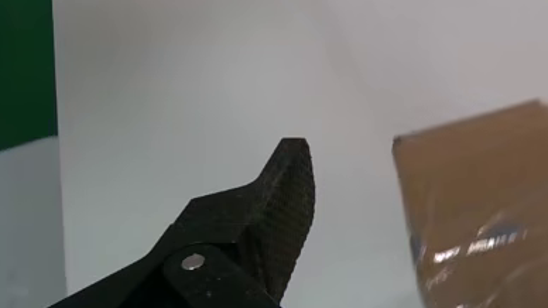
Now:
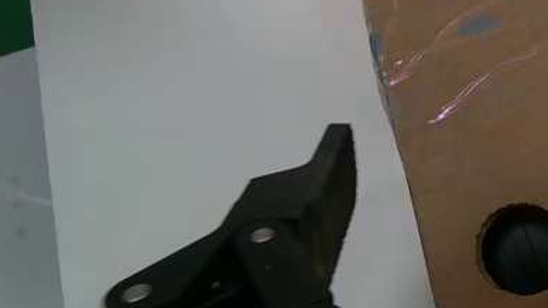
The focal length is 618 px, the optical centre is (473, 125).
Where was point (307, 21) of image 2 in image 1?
[320, 140]
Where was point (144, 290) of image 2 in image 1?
on the gripper
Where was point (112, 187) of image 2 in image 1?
hidden
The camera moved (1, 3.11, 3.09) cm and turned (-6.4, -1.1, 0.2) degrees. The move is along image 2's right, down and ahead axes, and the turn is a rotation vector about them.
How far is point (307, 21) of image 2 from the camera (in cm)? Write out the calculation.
Match in image 1: (320, 140)
Lens distortion: small
Without the rotation = (320, 140) rotated by (6.4, 1.1, -0.2) degrees = (332, 71)
Shift in y = 71 - 21 = 50 px
Pixels from centre = 71 - 125 = -54 px
Depth = (focal length * move down - pixels from centre * move ahead) / shift = (618 * 3.11 - (-54) * 3.09) / 50 = (1921.98 - (-166.86)) / 50 = 2088.84 / 50 = 41.8 cm
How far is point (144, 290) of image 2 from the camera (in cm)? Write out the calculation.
Match in image 1: it moves with the camera, so can't triangulate
Depth by eye ~ 10.1 cm
